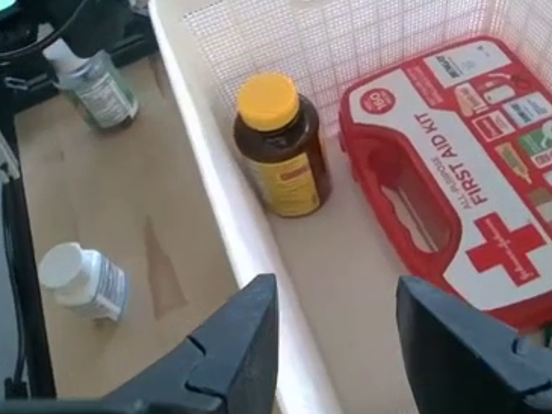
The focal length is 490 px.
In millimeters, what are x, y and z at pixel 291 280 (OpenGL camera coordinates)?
(14, -65, -434)

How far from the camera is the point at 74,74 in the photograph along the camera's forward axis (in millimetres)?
507

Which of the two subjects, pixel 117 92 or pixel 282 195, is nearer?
pixel 282 195

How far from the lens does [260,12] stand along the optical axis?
379 millimetres

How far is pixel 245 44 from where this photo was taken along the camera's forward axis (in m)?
0.394

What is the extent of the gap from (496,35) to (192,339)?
455mm

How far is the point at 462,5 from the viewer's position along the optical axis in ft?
1.400

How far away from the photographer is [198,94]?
1.173ft

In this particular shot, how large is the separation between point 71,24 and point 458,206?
33.5 centimetres

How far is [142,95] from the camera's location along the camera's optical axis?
24.03 inches

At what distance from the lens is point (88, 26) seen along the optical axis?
1.347 feet

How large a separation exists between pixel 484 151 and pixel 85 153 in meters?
0.436

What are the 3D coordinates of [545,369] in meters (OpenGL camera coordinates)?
(0.035, -0.021, -0.063)

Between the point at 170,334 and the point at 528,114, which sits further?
the point at 170,334

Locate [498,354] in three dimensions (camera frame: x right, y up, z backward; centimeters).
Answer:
(3.1, -2.1, -6.7)

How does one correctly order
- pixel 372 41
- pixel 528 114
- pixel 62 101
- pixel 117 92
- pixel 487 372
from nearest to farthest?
pixel 487 372, pixel 528 114, pixel 372 41, pixel 117 92, pixel 62 101

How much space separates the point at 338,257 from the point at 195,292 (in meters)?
0.136

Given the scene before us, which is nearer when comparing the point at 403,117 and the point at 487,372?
the point at 487,372

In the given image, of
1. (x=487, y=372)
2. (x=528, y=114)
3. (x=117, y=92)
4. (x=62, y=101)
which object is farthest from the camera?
(x=62, y=101)

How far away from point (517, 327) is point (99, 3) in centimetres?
39.9

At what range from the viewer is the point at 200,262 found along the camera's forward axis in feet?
1.559

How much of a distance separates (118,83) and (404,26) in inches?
12.20

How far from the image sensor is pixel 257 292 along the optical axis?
0.094 metres
